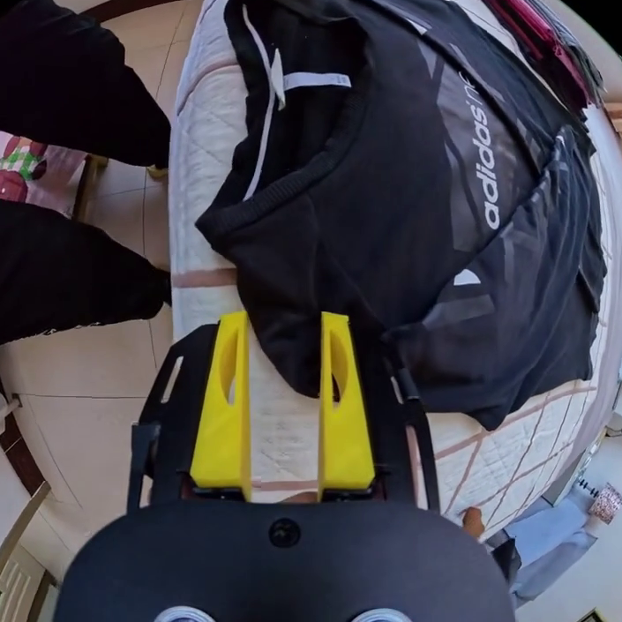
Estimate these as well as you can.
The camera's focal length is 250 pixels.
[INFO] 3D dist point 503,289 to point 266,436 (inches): 9
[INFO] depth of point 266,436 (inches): 7
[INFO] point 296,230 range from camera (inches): 6
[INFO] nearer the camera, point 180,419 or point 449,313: point 180,419
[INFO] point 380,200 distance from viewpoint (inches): 6
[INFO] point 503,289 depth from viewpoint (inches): 7
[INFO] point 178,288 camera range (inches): 7
